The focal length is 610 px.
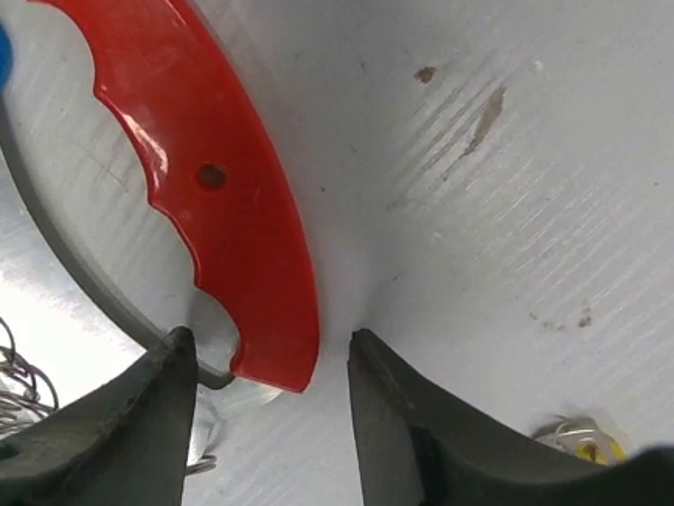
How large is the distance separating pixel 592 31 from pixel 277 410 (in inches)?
4.49

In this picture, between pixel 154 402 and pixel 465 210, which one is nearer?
pixel 154 402

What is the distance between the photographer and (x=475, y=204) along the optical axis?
0.139m

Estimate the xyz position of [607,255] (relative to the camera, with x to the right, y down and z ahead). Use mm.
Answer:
(62, 1, 145)

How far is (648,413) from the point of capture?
0.164m

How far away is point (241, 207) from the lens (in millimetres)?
132

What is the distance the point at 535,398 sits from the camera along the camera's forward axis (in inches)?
6.34

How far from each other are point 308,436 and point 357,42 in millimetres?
102

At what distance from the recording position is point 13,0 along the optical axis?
0.382ft

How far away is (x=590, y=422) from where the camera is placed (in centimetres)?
16.5

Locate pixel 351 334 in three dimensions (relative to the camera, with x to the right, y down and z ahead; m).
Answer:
(0.003, 0.020, 0.151)

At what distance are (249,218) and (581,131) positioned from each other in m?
0.073

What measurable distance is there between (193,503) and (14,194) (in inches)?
4.00

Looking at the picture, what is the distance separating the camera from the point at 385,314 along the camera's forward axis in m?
0.149

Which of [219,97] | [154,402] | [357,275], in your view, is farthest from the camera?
[357,275]

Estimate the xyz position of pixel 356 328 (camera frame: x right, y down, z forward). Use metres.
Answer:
(0.005, 0.019, 0.151)

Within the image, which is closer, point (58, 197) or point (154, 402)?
point (154, 402)

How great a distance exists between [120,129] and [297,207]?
0.042 metres

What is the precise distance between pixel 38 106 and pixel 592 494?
12.6 centimetres

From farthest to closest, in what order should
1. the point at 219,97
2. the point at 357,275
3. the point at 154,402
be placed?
the point at 357,275
the point at 219,97
the point at 154,402

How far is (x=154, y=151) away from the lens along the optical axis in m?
0.126

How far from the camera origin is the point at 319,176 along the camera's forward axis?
13.5 centimetres
